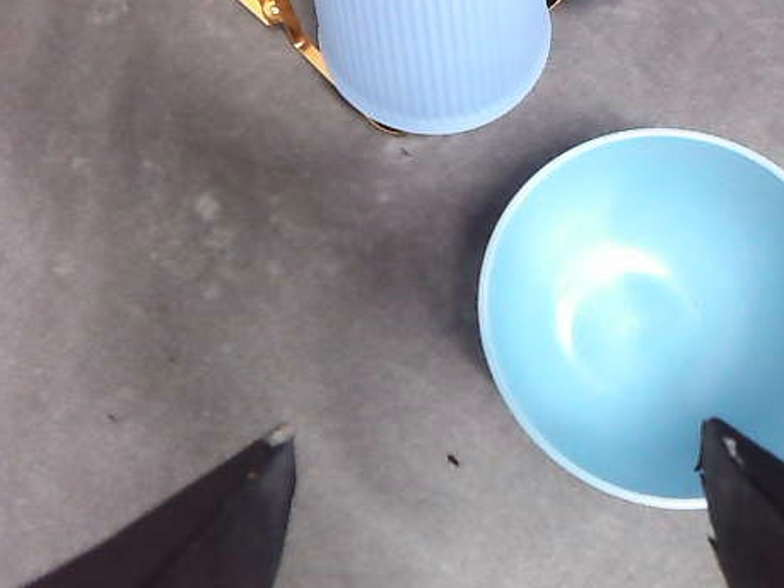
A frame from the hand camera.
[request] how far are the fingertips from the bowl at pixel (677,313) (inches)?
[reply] 7.5in.
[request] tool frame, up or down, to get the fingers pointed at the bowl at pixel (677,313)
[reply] Down.
